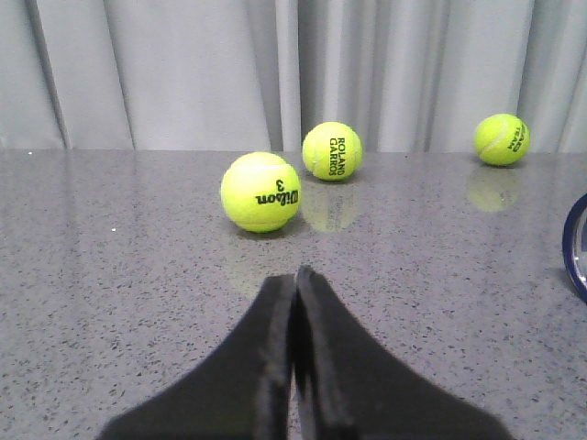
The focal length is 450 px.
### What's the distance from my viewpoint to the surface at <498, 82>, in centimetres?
Along the camera's viewing axis, the surface at <498, 82> is 60.0 centimetres out.

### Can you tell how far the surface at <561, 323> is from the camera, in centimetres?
The camera sees the surface at <561, 323> at a depth of 26.5 centimetres.

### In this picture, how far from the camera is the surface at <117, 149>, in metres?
The surface at <117, 149> has a depth from the camera of 0.641 metres.

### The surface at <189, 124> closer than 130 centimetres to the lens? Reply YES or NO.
YES.

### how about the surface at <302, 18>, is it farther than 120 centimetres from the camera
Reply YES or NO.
NO.

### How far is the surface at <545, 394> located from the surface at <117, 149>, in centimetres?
Straight-line distance, the surface at <545, 394> to the surface at <117, 149>: 58.7 centimetres.

